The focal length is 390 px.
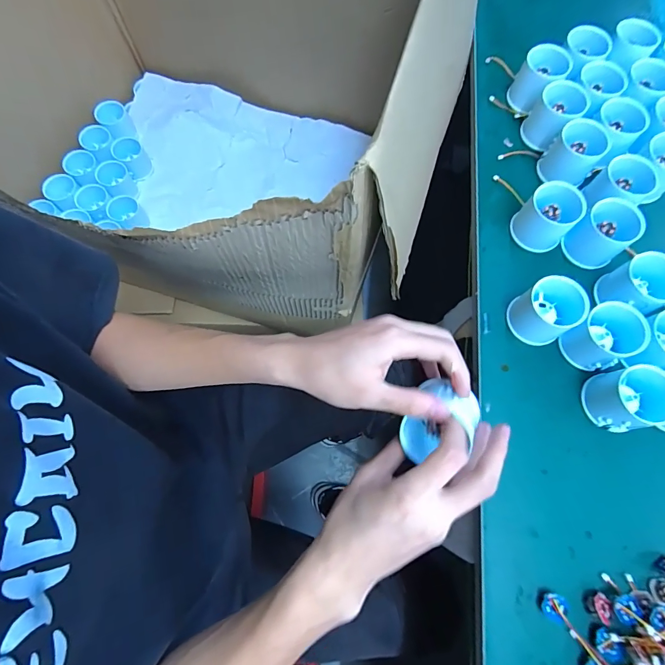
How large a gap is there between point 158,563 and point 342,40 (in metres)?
0.859

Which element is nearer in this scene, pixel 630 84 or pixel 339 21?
pixel 630 84

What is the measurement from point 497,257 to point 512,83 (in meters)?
0.240

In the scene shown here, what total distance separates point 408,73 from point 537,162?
0.818ft

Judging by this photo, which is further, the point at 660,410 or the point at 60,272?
the point at 660,410

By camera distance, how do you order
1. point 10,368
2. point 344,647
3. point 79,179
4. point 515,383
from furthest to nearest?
1. point 79,179
2. point 344,647
3. point 515,383
4. point 10,368

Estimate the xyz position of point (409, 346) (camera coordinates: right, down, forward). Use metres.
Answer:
(0.055, 0.010, 0.277)

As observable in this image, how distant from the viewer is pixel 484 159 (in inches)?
18.31

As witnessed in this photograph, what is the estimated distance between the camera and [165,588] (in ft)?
1.088

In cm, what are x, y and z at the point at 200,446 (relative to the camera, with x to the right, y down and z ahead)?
(-15.5, 13.4, 45.7)

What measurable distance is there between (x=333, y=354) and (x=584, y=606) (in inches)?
11.86

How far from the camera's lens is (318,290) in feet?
1.502

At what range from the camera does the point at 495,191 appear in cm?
45.1

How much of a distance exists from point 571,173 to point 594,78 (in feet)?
0.394

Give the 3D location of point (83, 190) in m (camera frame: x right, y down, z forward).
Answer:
(-0.410, -0.234, 0.640)

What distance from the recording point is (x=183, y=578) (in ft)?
1.157

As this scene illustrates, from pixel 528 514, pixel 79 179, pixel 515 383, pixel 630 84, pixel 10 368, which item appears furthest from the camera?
pixel 79 179

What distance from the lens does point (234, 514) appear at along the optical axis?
471 millimetres

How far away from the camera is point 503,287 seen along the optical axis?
0.416 m

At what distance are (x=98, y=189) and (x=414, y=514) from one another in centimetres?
68.7

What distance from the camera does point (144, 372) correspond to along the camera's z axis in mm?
346

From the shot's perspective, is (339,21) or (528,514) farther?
(339,21)

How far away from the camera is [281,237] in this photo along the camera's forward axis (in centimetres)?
35.8
